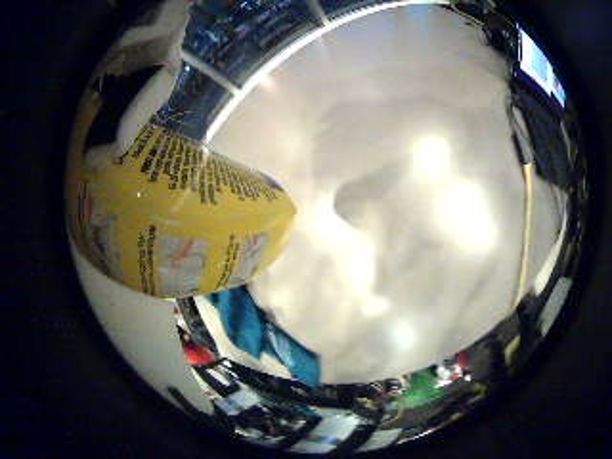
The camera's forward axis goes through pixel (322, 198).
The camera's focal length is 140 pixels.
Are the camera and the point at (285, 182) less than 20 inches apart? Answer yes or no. Yes.
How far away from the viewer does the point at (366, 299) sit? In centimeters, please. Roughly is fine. Maybe 19 centimeters.
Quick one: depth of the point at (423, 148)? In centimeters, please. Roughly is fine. It's about 20 centimeters away.
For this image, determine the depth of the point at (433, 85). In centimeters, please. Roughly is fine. Depth: 21 centimeters.
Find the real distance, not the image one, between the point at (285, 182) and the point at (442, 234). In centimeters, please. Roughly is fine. roughly 29 centimeters
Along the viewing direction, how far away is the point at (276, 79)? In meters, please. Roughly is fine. Looks like 0.39 meters.
